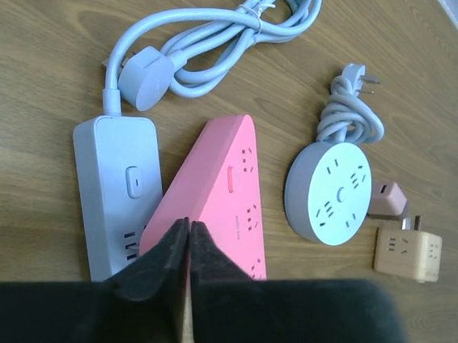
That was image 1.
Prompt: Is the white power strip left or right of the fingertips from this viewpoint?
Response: Left.

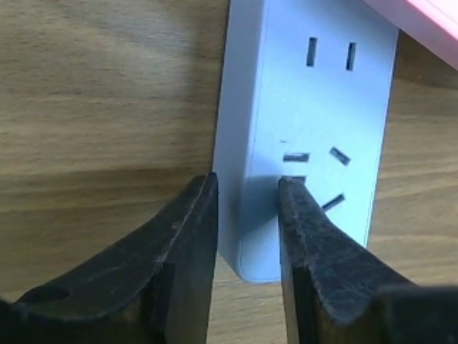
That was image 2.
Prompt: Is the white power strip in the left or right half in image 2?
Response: Right.

